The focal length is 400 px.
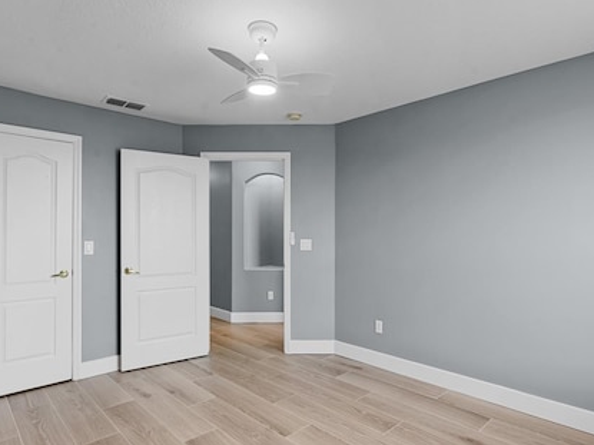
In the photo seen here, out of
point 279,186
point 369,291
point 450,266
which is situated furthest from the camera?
point 279,186

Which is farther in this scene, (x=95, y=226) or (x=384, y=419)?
(x=95, y=226)

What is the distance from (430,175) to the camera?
3580mm

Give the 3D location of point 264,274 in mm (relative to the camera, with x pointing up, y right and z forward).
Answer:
(-784, -495, 6076)

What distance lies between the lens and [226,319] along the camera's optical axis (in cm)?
605

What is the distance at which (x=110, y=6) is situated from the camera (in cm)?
213

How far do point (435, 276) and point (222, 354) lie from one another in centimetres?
239

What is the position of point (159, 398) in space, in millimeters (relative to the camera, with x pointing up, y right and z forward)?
(-1402, -1091, 3183)

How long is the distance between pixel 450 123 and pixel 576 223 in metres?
1.26

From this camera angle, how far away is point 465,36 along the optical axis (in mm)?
2458

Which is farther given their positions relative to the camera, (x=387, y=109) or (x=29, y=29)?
(x=387, y=109)

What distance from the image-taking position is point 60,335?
11.6ft

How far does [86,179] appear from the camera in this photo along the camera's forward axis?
12.2ft

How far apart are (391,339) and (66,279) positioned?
3.03 meters

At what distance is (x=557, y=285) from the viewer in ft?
9.16

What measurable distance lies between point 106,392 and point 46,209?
1633 millimetres

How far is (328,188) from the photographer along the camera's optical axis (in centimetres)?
443

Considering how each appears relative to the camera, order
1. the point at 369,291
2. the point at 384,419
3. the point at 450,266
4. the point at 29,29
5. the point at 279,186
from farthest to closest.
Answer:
the point at 279,186 → the point at 369,291 → the point at 450,266 → the point at 384,419 → the point at 29,29

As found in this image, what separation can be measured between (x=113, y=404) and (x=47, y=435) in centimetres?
52

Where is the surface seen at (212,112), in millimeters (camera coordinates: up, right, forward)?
(1074, -824, 3968)

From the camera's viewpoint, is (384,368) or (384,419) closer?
(384,419)

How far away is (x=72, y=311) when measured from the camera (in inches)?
142

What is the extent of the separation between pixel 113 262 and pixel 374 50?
299cm
